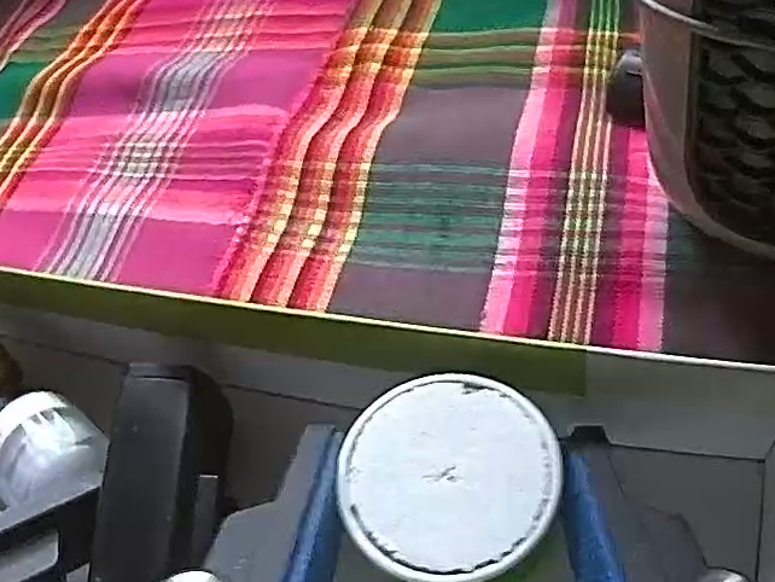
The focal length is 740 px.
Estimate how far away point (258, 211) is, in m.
0.19
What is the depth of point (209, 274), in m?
0.18
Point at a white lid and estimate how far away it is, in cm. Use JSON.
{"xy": [448, 472], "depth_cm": 10.8}
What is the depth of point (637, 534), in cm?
9.0
